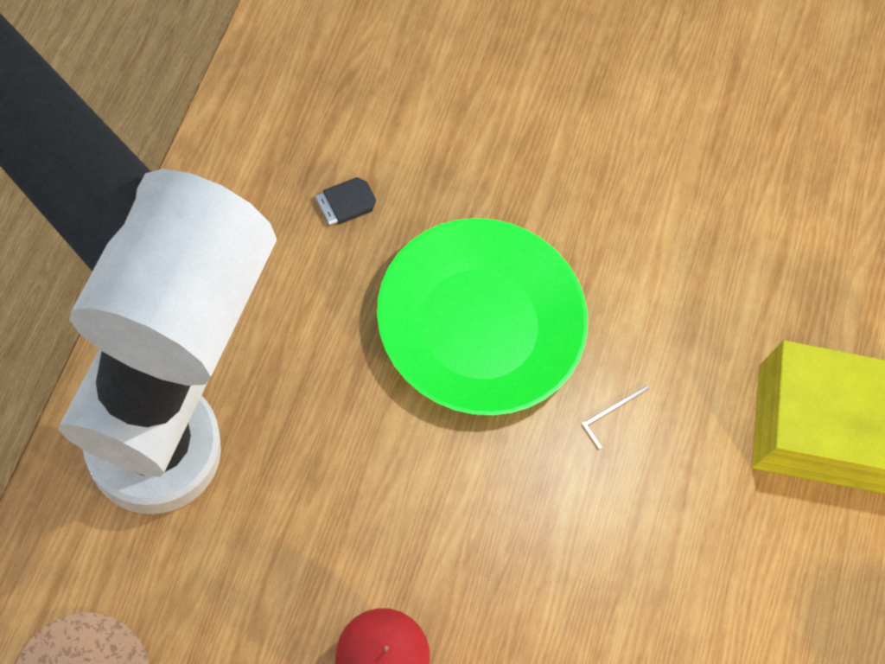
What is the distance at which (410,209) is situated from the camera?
109.1 centimetres

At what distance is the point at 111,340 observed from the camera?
2.132 feet

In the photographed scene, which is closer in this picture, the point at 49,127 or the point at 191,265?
the point at 191,265

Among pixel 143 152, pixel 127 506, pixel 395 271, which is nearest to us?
pixel 127 506

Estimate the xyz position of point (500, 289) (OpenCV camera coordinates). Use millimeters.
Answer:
(47, -34, 1070)

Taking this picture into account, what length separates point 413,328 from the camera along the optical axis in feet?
3.428

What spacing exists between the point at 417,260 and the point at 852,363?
34.7 cm

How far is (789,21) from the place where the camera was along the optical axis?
1.205m

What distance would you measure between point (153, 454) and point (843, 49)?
2.403 ft

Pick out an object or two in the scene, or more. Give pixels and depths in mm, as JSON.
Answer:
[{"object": "hex key", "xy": [608, 411], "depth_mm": 1042}, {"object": "plate", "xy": [482, 316], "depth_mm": 1059}]

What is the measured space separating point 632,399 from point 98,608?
433 mm

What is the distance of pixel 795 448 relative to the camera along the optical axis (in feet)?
3.247

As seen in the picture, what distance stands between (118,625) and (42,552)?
78 mm

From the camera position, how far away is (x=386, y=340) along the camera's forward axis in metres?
1.021

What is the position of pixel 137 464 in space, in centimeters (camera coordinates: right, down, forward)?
(-19.9, 8.7, 86.8)

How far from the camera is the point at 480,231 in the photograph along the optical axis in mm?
1069

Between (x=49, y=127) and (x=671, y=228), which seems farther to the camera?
(x=671, y=228)

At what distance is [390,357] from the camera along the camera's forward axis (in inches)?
39.97
